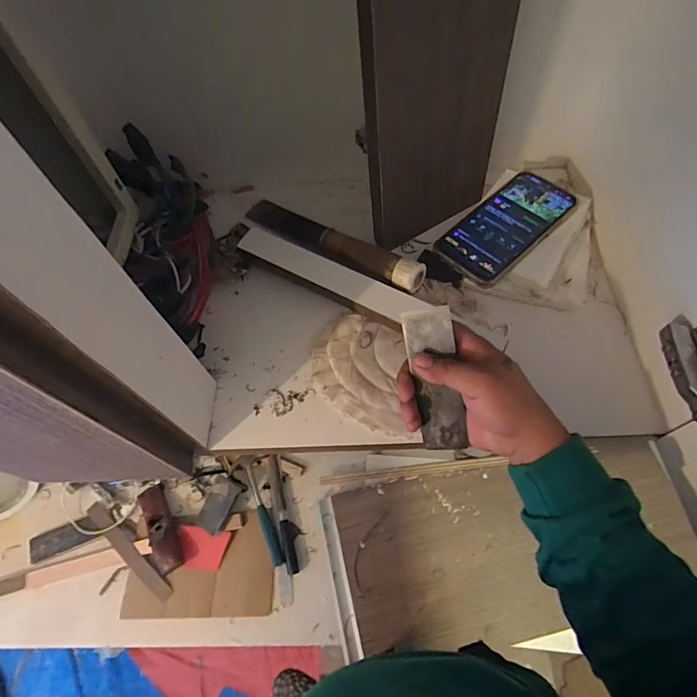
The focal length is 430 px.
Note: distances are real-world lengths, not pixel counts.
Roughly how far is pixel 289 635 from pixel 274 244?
0.783 m

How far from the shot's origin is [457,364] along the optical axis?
1.177 feet

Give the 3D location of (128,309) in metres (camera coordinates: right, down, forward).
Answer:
(-0.157, -0.028, 0.310)

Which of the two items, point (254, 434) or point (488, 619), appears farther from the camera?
point (488, 619)

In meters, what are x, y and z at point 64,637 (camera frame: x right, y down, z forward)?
(-0.583, 0.593, 0.891)

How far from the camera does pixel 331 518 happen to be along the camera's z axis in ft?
3.072

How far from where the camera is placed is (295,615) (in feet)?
2.883

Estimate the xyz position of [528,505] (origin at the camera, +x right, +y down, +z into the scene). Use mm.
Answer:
(155, 136, 374)

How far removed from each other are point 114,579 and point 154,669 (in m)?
0.914

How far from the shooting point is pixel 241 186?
0.591m

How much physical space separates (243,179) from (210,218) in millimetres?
75

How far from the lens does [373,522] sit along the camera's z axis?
92.6cm

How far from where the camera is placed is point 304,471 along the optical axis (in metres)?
1.007

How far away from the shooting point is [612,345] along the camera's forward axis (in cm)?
46.9

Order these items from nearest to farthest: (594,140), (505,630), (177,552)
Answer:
(594,140)
(505,630)
(177,552)

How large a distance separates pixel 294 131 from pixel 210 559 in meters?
0.847

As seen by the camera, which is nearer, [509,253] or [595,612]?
[595,612]

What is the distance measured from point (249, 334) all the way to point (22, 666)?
1966 millimetres

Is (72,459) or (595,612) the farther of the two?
(72,459)

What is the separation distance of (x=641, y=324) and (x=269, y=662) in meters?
1.669

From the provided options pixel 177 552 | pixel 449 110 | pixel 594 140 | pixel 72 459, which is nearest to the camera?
pixel 72 459

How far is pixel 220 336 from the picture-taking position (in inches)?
19.00

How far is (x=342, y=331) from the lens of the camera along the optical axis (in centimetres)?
46.7
